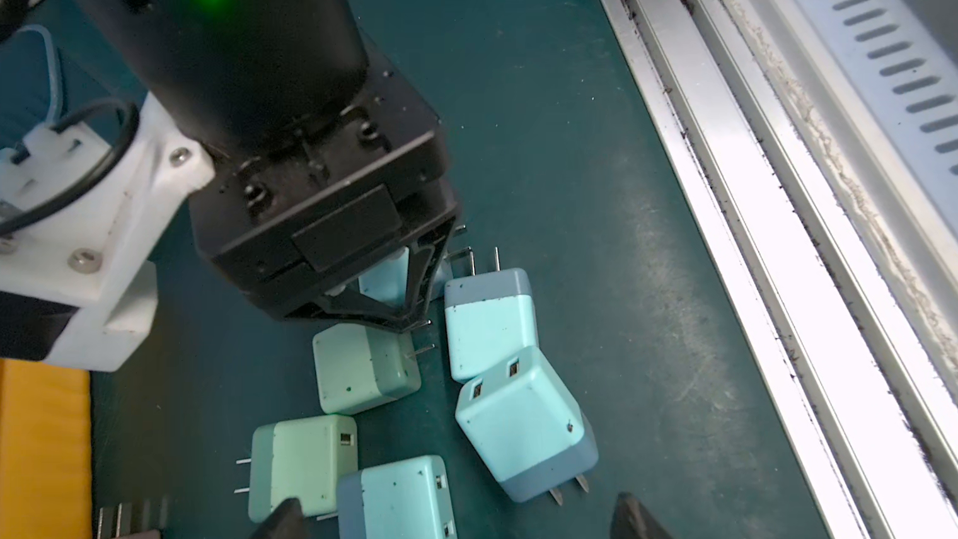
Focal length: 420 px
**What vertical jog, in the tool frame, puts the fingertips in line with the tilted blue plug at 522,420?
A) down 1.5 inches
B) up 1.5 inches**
A)

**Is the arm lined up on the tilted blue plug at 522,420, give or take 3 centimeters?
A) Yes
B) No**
B)

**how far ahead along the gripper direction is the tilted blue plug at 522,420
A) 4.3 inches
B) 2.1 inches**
B)

